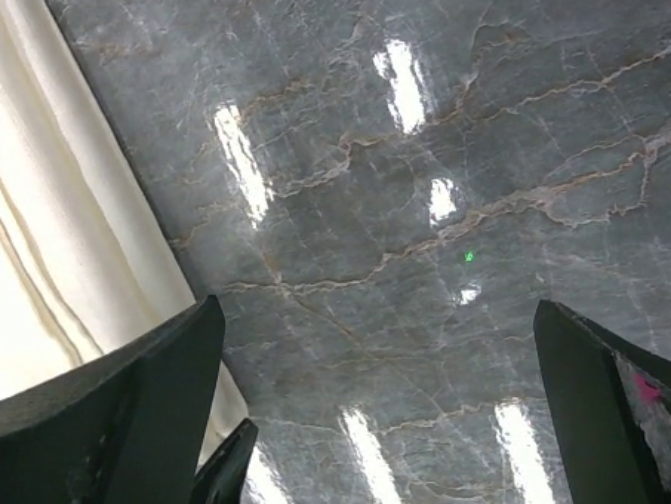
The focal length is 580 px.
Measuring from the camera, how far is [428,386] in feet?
0.735

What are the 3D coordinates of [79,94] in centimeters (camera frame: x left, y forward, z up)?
(10.2, 23.7, 6.3)

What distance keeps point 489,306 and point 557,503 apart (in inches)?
3.55

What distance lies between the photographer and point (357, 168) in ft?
0.643

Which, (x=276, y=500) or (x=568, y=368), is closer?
(x=568, y=368)

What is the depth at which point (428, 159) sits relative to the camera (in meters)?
0.183

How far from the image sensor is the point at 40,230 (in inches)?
11.25

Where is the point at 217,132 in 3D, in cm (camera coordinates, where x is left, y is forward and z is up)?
(4.3, 21.6, 4.4)

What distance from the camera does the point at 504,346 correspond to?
20.1cm

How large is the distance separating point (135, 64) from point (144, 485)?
163 millimetres

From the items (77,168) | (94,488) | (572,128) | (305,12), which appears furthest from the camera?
(77,168)

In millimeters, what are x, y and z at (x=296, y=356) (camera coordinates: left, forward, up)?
(16, 249, -44)

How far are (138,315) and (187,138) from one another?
0.329 feet

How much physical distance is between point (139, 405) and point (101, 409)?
0.044 feet

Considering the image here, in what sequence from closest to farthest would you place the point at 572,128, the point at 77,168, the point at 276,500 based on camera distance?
the point at 572,128 → the point at 77,168 → the point at 276,500

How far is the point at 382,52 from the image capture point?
174 mm

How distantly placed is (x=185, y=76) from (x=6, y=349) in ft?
0.743

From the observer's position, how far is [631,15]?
0.140 metres

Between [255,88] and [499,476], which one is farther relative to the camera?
[499,476]

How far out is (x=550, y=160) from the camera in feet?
0.544

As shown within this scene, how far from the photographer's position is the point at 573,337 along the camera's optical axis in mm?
117

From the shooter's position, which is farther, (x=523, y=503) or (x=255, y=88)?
(x=523, y=503)

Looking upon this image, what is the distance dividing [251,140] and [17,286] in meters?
0.182
